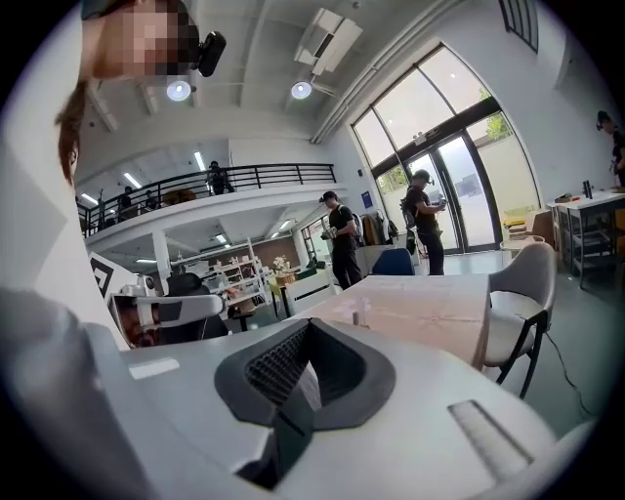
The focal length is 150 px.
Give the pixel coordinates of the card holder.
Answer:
(356,313)

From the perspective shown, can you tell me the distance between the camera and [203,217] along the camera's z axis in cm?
288.0

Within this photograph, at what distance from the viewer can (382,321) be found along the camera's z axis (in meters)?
0.449

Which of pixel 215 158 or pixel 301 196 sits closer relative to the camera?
pixel 301 196

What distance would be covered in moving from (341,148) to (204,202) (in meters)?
4.275

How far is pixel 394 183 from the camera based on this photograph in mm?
3448

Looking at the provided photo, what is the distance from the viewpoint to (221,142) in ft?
12.358

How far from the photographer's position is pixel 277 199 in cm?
362.8

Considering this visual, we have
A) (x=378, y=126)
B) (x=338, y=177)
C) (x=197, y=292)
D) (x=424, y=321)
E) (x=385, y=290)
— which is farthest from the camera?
(x=338, y=177)

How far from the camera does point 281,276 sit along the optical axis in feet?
5.324

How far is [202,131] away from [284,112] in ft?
9.211

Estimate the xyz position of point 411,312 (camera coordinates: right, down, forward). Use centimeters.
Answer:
(34.8, 22.7, 43.3)

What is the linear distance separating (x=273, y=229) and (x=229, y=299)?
3.678 m

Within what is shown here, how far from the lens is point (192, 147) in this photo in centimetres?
365.6

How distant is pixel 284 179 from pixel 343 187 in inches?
73.07

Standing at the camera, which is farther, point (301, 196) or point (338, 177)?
point (338, 177)

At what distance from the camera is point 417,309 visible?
432mm

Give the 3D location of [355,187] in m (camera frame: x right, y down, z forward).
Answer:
(1.339, -1.828, 4.204)
